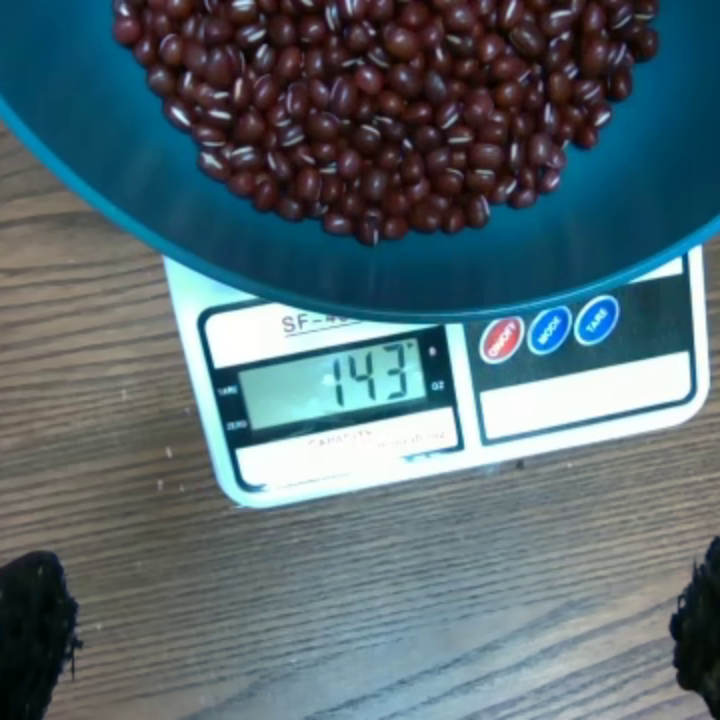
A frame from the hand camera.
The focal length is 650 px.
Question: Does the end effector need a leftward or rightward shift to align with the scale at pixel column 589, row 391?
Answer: right

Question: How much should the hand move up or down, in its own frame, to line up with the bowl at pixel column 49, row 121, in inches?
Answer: up: 2.4 in

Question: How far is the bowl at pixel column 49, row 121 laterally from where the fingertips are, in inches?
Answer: left: 2.1 in

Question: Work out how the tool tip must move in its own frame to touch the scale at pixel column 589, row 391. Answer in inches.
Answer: right: 2.4 in / down: 0.9 in / forward: 4.0 in

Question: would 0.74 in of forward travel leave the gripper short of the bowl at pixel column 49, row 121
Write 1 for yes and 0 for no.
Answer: 1

